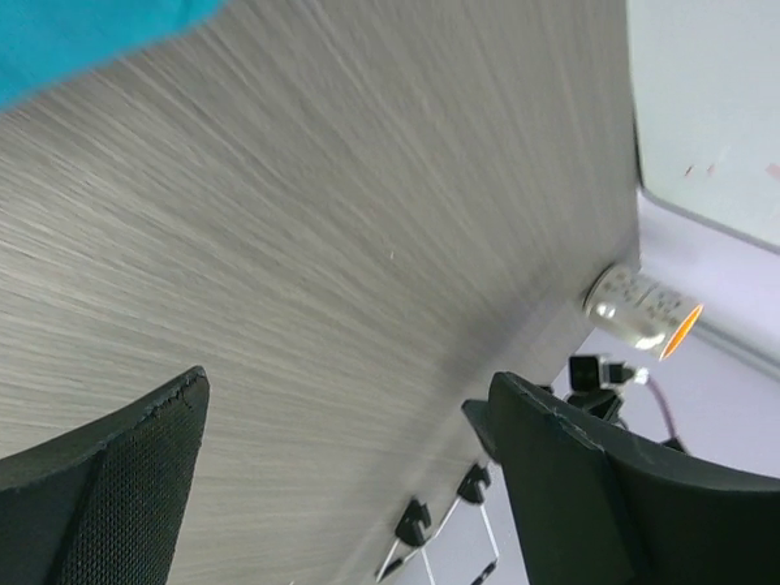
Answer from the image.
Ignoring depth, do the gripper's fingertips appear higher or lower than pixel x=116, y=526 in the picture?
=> higher
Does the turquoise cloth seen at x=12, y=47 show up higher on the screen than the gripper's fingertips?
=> yep
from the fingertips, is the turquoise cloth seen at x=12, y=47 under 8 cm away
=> nope
